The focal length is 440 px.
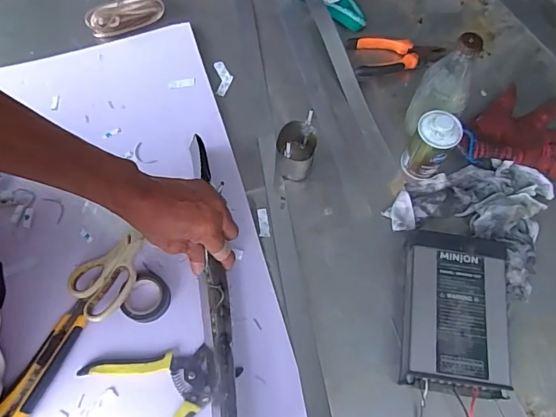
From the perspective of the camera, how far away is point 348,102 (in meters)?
0.666

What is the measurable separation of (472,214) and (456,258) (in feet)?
0.316

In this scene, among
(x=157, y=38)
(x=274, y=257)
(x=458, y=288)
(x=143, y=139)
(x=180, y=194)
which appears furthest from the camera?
(x=157, y=38)

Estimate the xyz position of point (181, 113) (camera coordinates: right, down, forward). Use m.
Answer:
(-0.138, -0.136, 0.642)

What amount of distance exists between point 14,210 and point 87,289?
6.20 inches

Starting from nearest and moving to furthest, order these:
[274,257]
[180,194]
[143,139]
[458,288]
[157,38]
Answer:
[180,194] → [458,288] → [274,257] → [143,139] → [157,38]

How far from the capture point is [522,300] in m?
0.538

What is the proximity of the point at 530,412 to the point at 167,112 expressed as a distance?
1.969 feet

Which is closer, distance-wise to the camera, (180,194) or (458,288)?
(180,194)

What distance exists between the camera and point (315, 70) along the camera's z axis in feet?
2.302

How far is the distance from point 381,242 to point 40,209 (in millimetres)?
443

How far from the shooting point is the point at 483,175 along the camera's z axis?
59.9cm

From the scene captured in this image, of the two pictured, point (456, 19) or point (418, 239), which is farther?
point (456, 19)

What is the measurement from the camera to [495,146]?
0.581 meters

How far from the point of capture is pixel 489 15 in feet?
2.378

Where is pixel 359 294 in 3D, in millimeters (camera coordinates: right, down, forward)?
(104, 110, 559)

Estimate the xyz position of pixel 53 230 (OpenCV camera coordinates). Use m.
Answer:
(-0.282, 0.028, 0.571)

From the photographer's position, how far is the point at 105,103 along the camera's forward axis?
2.140 ft

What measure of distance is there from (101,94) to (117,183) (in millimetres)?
286

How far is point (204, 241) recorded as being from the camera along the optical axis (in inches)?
18.02

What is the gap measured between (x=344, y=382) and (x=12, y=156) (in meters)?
0.415

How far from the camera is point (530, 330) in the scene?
52.8 centimetres

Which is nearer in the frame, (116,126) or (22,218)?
(22,218)
